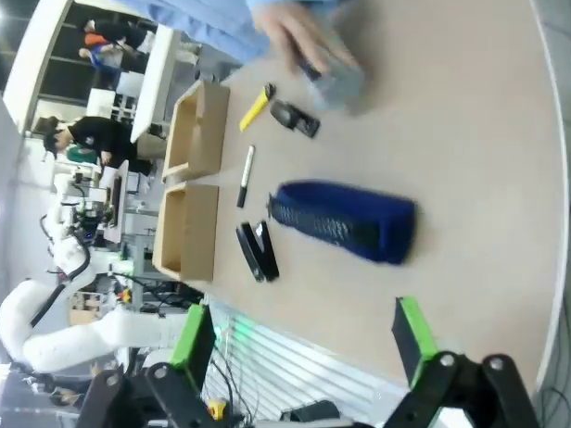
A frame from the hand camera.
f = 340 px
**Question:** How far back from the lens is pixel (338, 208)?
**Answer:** ~39.6 centimetres.

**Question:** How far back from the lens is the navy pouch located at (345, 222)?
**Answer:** ~35.5 centimetres.

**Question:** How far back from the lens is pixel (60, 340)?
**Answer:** ~75.2 centimetres.

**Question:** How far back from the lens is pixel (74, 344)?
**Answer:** ~76.8 centimetres.

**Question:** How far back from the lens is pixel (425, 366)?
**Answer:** ~9.1 centimetres.

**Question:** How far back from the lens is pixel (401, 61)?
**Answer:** ~41.2 centimetres.

